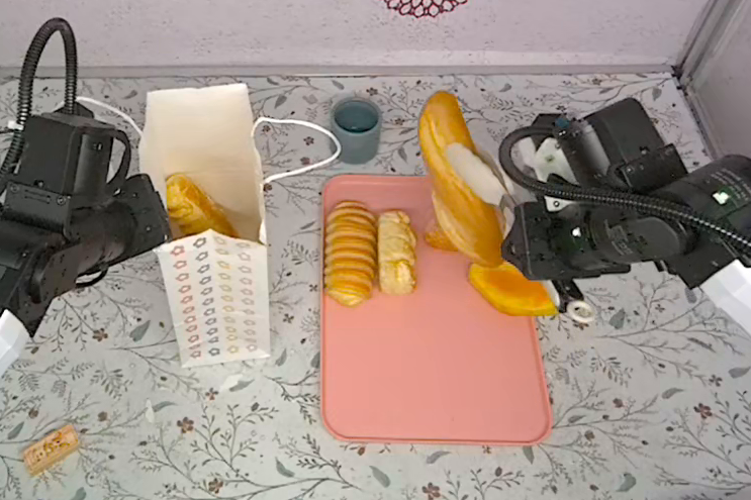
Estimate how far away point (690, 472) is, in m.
0.847
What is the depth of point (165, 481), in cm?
83.5
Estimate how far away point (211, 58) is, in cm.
126.9
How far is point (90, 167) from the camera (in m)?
0.561
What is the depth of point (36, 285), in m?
0.490
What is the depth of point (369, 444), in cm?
85.7
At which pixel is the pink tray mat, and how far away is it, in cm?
(432, 362), 89.7 cm
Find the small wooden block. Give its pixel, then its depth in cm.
(64, 442), 84.6 cm
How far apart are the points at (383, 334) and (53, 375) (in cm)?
40.8
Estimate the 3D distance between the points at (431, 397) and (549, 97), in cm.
56.0
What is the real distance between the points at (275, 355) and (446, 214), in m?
0.285
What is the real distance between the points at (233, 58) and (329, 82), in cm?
16.6
